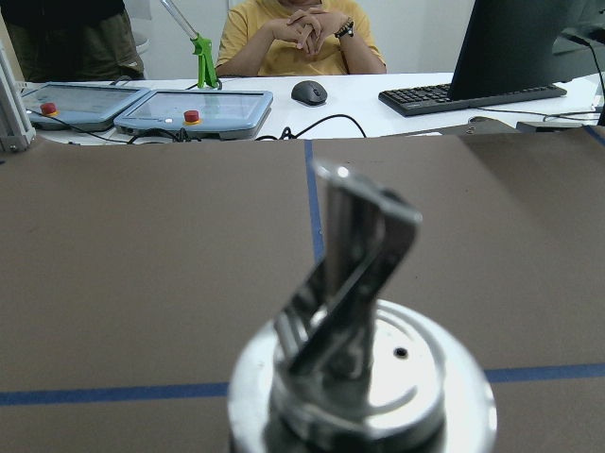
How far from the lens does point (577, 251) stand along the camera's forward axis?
0.400 m

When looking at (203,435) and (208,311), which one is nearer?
(203,435)

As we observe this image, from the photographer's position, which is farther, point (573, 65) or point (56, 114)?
point (56, 114)

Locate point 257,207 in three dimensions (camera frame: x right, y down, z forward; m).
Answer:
(-0.049, -0.019, 0.469)

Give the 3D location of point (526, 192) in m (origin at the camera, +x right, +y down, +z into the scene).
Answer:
(0.249, -0.036, 0.489)

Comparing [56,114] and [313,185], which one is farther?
[56,114]

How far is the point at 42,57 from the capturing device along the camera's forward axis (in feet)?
4.754

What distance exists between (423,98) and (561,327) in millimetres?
796

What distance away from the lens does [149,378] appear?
29.0 centimetres

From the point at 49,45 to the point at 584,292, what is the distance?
1649 mm

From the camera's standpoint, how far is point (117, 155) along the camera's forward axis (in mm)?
579

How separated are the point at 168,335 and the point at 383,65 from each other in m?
1.293

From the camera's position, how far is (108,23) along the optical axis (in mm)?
1462

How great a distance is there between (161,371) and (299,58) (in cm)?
122.3

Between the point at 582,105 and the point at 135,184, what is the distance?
102.0cm

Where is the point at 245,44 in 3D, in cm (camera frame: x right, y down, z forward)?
(-18.0, -55.7, 134.7)

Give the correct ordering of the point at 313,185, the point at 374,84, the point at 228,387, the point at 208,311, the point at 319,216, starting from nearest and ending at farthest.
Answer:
the point at 228,387 < the point at 208,311 < the point at 319,216 < the point at 313,185 < the point at 374,84

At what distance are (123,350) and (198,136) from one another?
0.612 meters

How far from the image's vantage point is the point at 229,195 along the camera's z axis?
490 mm

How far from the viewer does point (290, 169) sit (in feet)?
1.781

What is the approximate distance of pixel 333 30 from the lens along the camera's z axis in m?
1.298

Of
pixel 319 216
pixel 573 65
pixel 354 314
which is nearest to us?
pixel 354 314

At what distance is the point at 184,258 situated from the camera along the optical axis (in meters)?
0.397
